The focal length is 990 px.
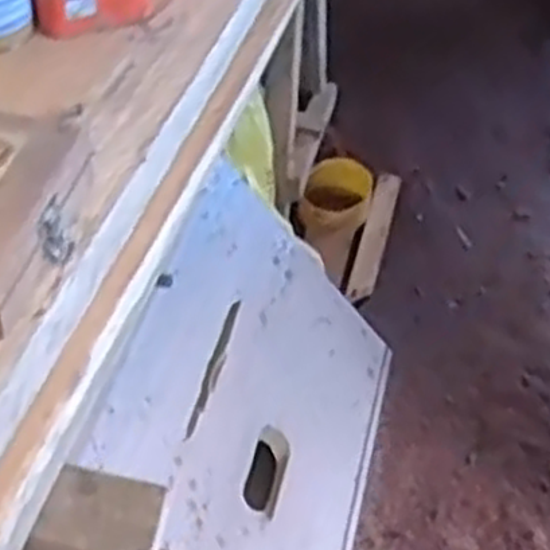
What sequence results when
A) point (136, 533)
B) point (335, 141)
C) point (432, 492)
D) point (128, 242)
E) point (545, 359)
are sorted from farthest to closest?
point (335, 141), point (545, 359), point (432, 492), point (128, 242), point (136, 533)

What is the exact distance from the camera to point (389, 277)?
1980 millimetres

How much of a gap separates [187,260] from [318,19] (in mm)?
687

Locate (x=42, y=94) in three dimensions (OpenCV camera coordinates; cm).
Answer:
(-18.9, -14.6, 81.3)

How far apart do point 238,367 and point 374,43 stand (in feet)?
3.331

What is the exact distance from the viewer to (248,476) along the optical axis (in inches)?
56.67

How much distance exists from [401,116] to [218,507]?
45.48 inches

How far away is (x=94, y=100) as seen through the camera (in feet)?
2.675

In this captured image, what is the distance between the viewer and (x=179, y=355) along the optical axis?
1.395 meters

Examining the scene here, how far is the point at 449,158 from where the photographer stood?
2220mm

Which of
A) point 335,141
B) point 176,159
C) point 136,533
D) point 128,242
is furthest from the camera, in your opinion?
point 335,141

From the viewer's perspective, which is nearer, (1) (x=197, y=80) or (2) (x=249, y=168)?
(1) (x=197, y=80)

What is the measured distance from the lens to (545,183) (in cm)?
219.6

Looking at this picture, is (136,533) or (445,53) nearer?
(136,533)

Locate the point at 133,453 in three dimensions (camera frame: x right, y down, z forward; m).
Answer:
(-0.183, 0.231, 1.272)

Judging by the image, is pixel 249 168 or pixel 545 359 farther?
pixel 545 359

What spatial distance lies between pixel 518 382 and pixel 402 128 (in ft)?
2.223

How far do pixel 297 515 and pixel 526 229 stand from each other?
2.873 feet

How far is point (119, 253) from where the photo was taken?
2.406 ft

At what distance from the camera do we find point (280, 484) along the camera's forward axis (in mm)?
1490

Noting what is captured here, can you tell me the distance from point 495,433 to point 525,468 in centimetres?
8.5

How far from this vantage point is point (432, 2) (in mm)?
2304

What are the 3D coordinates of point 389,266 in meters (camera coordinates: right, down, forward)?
(0.228, -0.015, 1.993)
